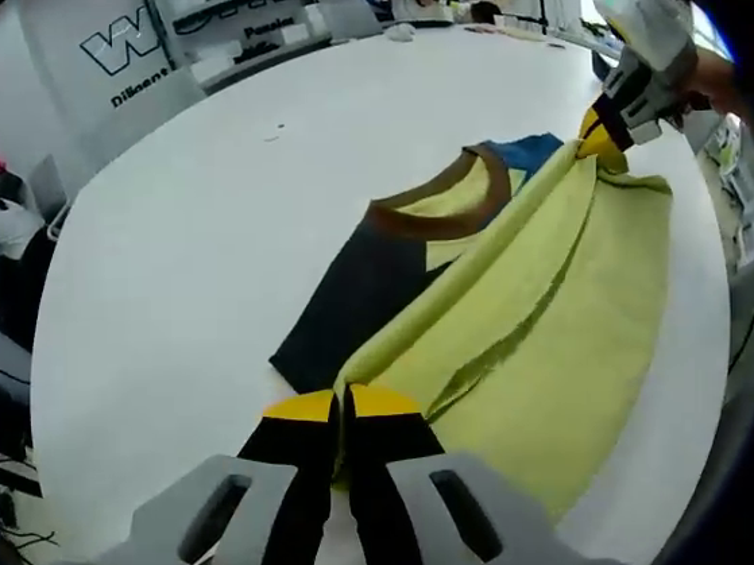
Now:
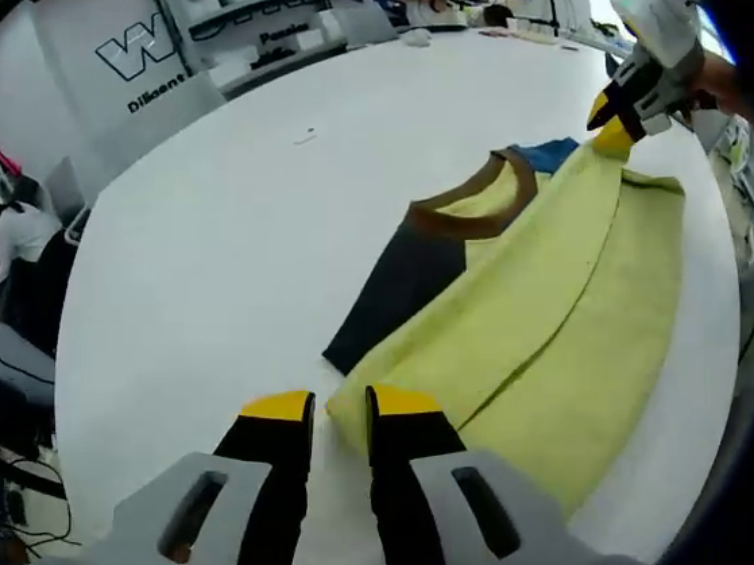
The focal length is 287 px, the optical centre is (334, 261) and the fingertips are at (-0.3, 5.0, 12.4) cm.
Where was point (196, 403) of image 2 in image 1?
[163, 405]
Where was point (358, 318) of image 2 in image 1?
[309, 322]
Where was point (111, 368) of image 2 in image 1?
[88, 368]
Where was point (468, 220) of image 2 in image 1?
[431, 220]
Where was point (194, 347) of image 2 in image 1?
[161, 347]
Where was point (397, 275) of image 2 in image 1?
[353, 277]
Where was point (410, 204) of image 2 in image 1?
[370, 203]
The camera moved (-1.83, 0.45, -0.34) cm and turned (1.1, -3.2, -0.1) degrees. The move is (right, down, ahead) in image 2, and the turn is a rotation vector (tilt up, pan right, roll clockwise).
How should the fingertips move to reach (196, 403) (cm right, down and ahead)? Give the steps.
Match in image 1: (163, 405)
Lens distortion: too large to triangulate
Depth by eye ≈ 15.7 cm
Right of the camera ≈ -9.1 cm
Down from the camera ≈ 9.4 cm
From the fingertips = (right, down, depth) - fingertips = (-9.1, 9.4, 15.7) - (-0.3, 5.0, 12.4) = (-8.8, 4.4, 3.3) cm
Between the fingers? no
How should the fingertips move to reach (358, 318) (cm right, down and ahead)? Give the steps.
Match in image 1: (309, 322)
Lens distortion: small
With the camera's turn undone = (309, 322) rotated by (-1.1, 3.2, 0.1) degrees = (325, 328)
Shift in x = 325 - 358 = -33 px
Pixels from centre = 325 - 334 = -9 px
Depth = (focal length * move right - pixels from centre * move ahead) / shift = (287 * (-1.83) - (-9) * (-0.34)) / (-33) = (-525.21 - 3.06) / (-33) = -528.27 / (-33) = 16.0 cm
Right of the camera = (x - centre x) * depth / focal length = (358 - 334) * 16.0 / 287 = 1.3 cm
Down from the camera = (y - centre y) * depth / focal length = (318 - 261) * 16.0 / 287 = 3.2 cm
From the fingertips = (right, down, depth) - fingertips = (1.3, 3.2, 16.0) - (-0.3, 5.0, 12.4) = (1.6, -1.8, 3.6) cm
Between the fingers? no
